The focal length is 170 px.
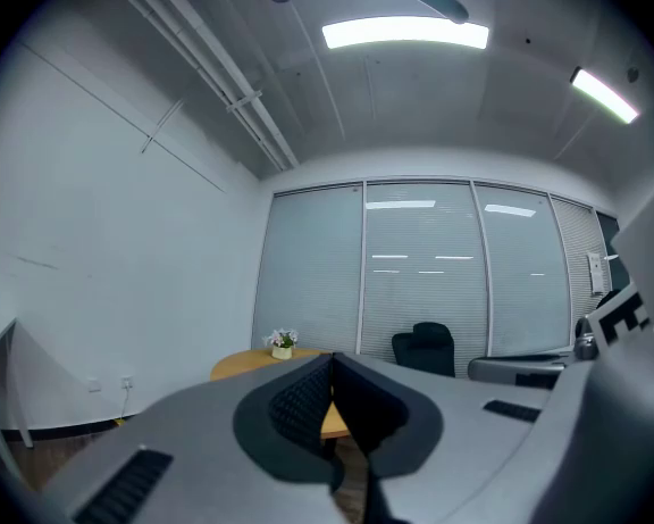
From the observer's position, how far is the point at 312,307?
4.782 feet

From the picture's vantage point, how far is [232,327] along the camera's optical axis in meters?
1.49

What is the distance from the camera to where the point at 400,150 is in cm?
165.6

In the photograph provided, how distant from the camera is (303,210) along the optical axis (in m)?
1.76

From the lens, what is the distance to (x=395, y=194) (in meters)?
1.54

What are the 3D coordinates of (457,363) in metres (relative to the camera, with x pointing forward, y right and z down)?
(1.013, 1.022, 0.782)

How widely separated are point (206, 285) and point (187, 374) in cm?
75.1

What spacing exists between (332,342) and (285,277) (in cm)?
73.3

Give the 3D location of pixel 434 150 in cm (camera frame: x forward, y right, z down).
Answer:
(155.0, 118.7, -126.3)

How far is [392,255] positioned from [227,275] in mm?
1535

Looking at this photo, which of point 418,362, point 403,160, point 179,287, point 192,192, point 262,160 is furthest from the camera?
point 262,160

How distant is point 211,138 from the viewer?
1.30 metres

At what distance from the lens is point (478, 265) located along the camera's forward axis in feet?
3.83

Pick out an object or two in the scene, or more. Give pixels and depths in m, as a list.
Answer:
- table (249, 364): 0.781 m

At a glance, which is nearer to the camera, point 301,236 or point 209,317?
point 209,317

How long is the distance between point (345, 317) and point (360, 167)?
1.54 metres

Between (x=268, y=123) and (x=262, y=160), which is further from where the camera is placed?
(x=262, y=160)

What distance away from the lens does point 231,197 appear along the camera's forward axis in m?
1.60
